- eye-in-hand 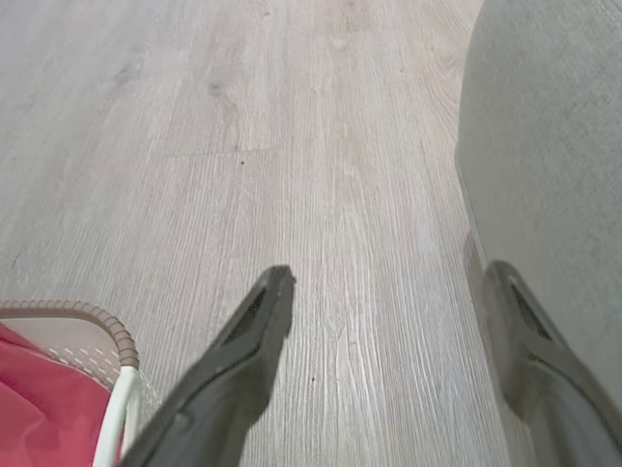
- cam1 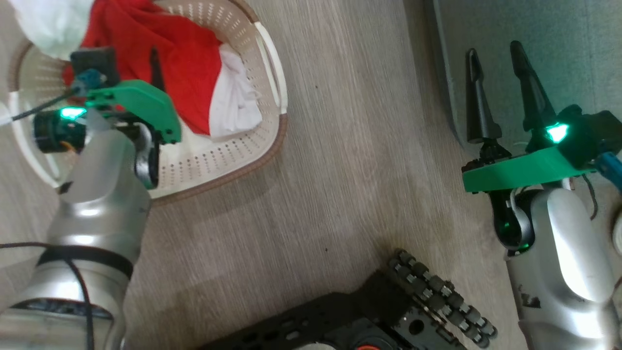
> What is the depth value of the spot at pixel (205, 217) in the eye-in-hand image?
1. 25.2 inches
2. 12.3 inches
1.
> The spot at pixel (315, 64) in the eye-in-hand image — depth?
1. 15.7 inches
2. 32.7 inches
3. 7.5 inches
2.
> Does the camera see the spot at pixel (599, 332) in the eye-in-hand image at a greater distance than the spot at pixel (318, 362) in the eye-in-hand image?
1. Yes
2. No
2.
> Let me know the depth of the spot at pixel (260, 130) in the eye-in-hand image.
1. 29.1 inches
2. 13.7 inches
1.
